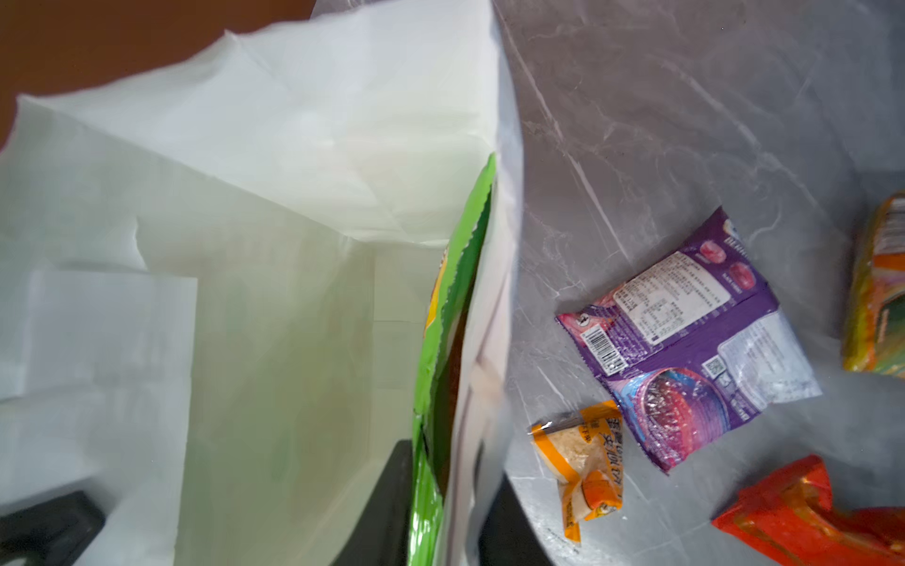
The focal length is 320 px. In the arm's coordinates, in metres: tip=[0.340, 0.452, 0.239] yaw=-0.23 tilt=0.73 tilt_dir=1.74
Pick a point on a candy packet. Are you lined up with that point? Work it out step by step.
Candy packet: pixel (580, 441)
Going straight down, the gripper lands at: (516, 375)
Gap right in the picture ≈ 0.051 m
Gap up in the picture ≈ -0.047 m
Picture right, in the arm's axes = (cos(yaw), sin(yaw)) = (cos(-0.23), sin(-0.23)) = (0.974, -0.228)
Picture up, in the arm's axes = (-sin(yaw), cos(yaw)) = (0.228, 0.974)
Move = gap right × picture right + gap up × picture up = 0.051 × (0.974, -0.228) + (-0.047) × (0.228, 0.974) = (0.039, -0.057) m
Goal = tip + move = (0.340, 0.452) + (0.039, -0.057) = (0.379, 0.395) m
Distance to move = √(0.039² + (-0.057)²) = 0.069 m
Lined up (within 0.02 m)? 0.069 ≥ 0.02, so no
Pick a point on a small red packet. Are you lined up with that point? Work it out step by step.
Small red packet: pixel (784, 520)
Going straight down, the gripper lands at: (516, 375)
Gap right in the picture ≈ 0.169 m
Gap up in the picture ≈ -0.077 m
Picture right, in the arm's axes = (cos(yaw), sin(yaw)) = (cos(-0.23), sin(-0.23)) = (0.974, -0.228)
Picture up, in the arm's axes = (-sin(yaw), cos(yaw)) = (0.228, 0.974)
Move = gap right × picture right + gap up × picture up = 0.169 × (0.974, -0.228) + (-0.077) × (0.228, 0.974) = (0.147, -0.114) m
Goal = tip + move = (0.340, 0.452) + (0.147, -0.114) = (0.487, 0.338) m
Distance to move = √(0.147² + (-0.114)²) = 0.186 m
Lined up (within 0.02 m)? 0.186 ≥ 0.02, so no
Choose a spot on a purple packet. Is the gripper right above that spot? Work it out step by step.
Purple packet: pixel (686, 340)
Going straight down, the gripper lands at: (516, 375)
Gap right in the picture ≈ 0.128 m
Gap up in the picture ≈ 0.029 m
Picture right, in the arm's axes = (cos(yaw), sin(yaw)) = (cos(-0.23), sin(-0.23)) = (0.974, -0.228)
Picture up, in the arm's axes = (-sin(yaw), cos(yaw)) = (0.228, 0.974)
Move = gap right × picture right + gap up × picture up = 0.128 × (0.974, -0.228) + 0.029 × (0.228, 0.974) = (0.131, -0.001) m
Goal = tip + move = (0.340, 0.452) + (0.131, -0.001) = (0.471, 0.451) m
Distance to move = √(0.131² + (-0.001)²) = 0.131 m
Lined up (within 0.02 m)? 0.131 ≥ 0.02, so no
